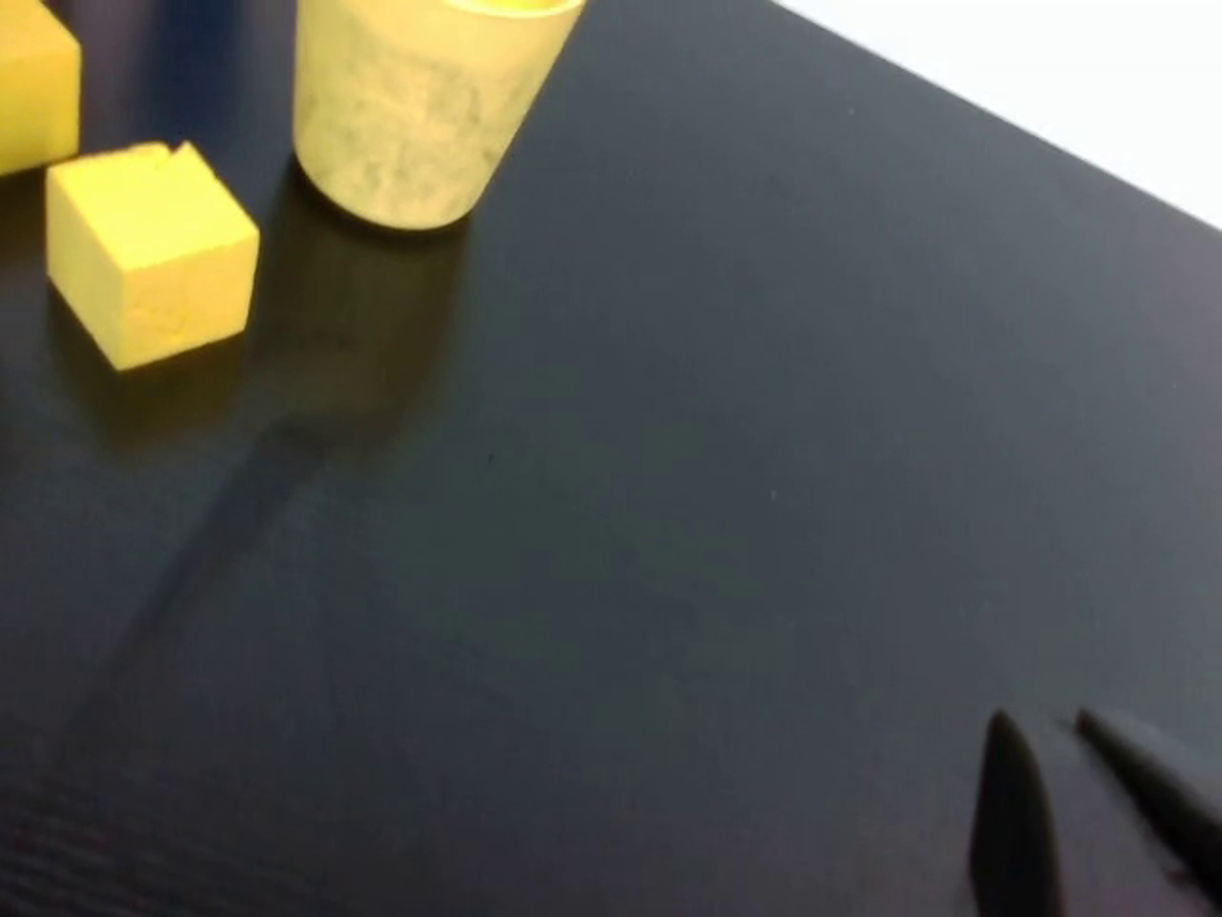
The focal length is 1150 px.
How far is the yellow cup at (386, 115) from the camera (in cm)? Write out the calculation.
Real size ~ 7.1 cm
Opposite edges: (293, 115), (526, 115)
Size in the image = 526 - 293 = 233 px
Distance = focal length * real size / size in the image = 1150 * 7.1 / 233 = 35.0 cm
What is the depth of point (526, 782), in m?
0.262
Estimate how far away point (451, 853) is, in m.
0.246
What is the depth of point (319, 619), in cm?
26.6
